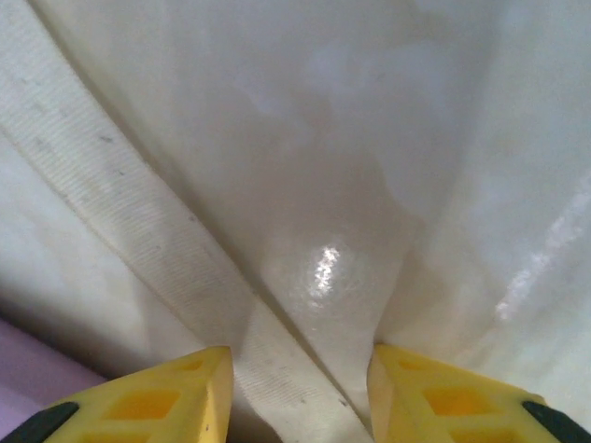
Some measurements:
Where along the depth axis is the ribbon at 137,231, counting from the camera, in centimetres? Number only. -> 7.9
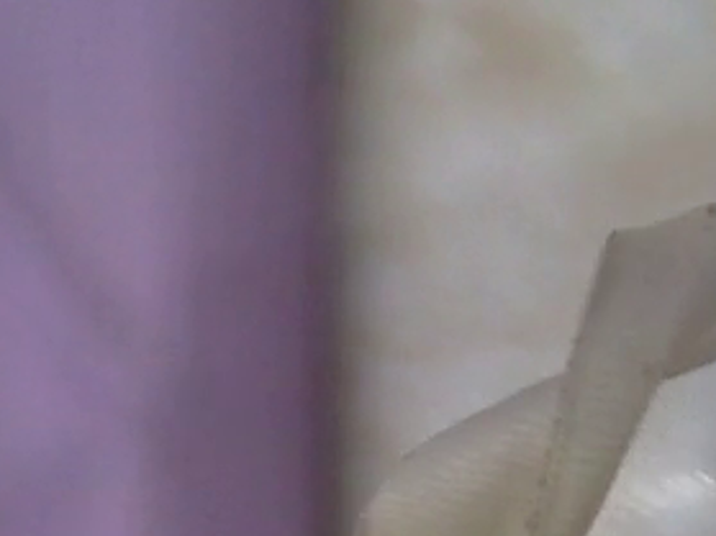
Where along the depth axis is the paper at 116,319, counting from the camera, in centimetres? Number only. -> 27.2
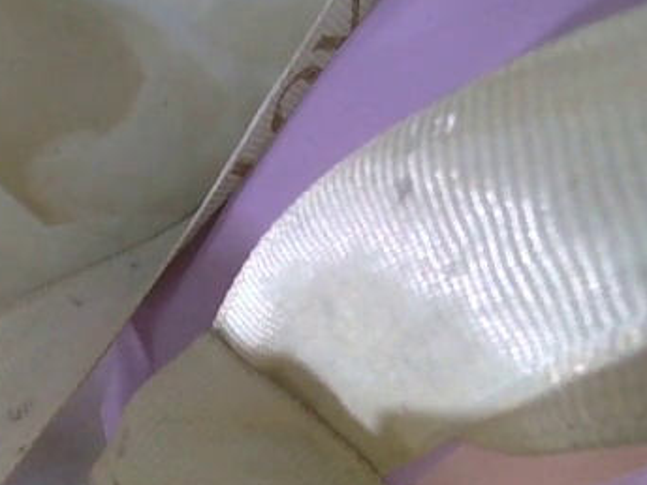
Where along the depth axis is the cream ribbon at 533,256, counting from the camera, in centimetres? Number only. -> 6.4
